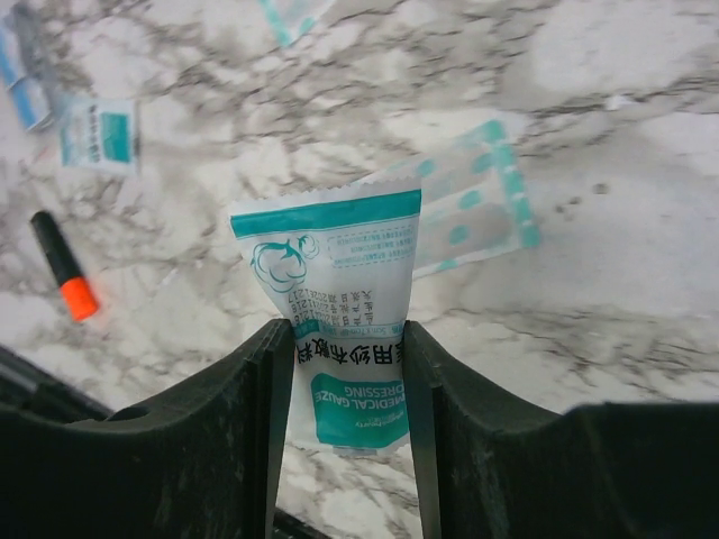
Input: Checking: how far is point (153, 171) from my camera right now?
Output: I'd estimate 33.2 centimeters.
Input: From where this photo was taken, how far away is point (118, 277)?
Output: The depth is 37.8 centimeters.
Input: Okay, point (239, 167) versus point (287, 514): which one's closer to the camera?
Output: Should be point (239, 167).
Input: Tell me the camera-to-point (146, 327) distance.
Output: Somewhere near 37.3 centimeters.
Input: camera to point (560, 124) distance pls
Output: 20.1 centimeters, roughly.
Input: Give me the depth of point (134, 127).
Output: 32.8 centimeters or so.
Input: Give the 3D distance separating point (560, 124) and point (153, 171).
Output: Somewhere around 28.2 centimeters.
